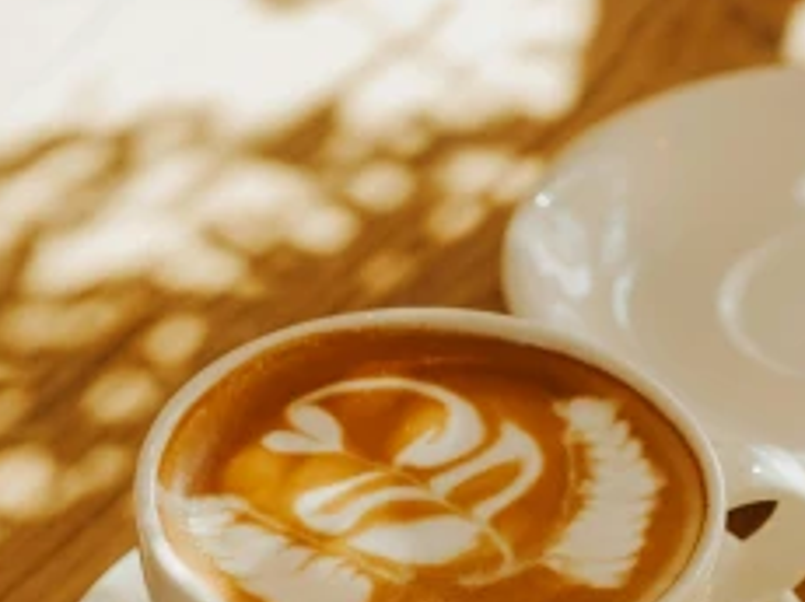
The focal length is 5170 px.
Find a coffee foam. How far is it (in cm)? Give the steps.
Location: (432, 495)
Opposite edges: (159, 481), (705, 516)
Size in the image = sqrt((705 - 159)^2 + (516 - 481)^2) = 547 px
Real size: about 10.0 cm
Distance = focal length * real size / size in the image = 5170 * 10.0 / 547 = 94.5 cm
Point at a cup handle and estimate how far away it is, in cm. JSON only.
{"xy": [775, 537], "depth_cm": 95.0}
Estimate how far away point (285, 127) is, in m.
1.135
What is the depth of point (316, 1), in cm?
117.5
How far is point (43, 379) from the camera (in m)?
1.068
